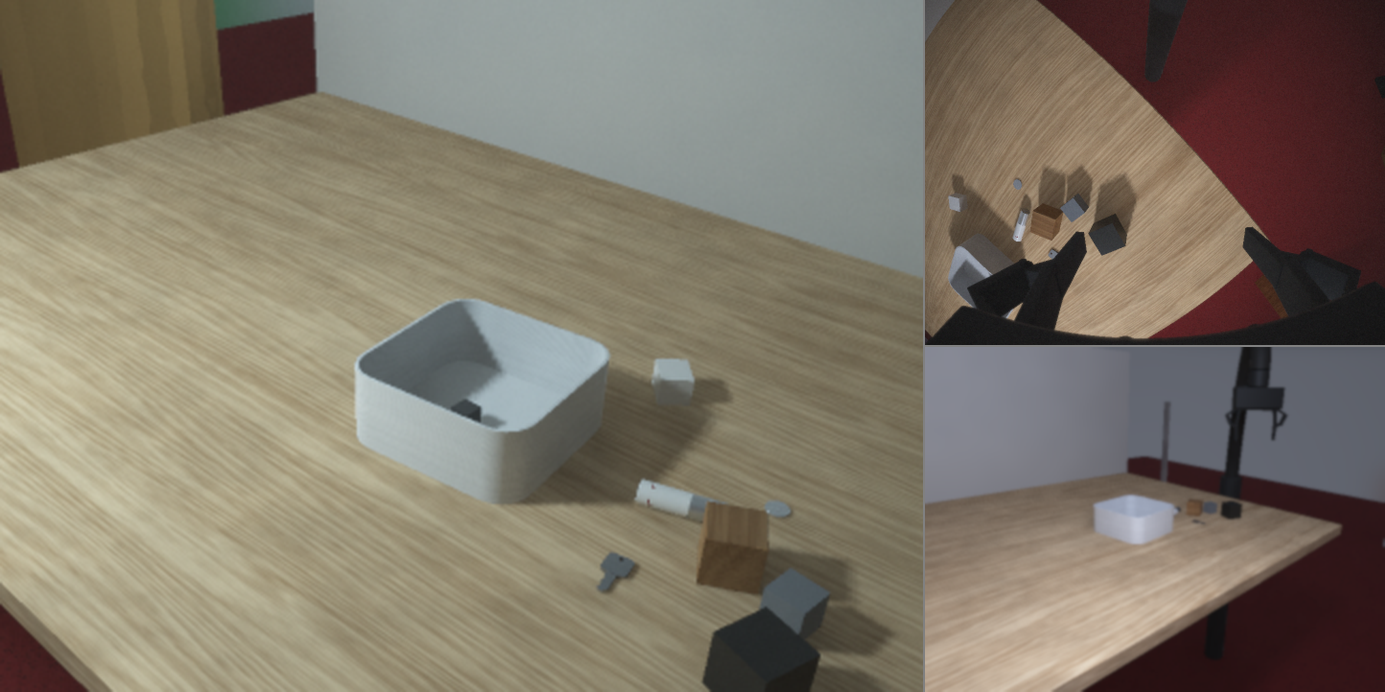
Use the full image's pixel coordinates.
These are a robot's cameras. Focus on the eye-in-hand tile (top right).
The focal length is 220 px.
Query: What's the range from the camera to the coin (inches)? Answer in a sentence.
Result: The camera sees the coin at a depth of 13.3 inches.
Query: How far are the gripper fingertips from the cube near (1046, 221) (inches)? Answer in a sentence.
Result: The cube near (1046, 221) lies roughly 9.8 inches from the fingertips.
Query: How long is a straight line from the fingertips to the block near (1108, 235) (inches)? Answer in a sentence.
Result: The distance from the fingertips to the block near (1108, 235) is 7.9 inches.
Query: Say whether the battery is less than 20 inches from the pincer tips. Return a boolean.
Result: True
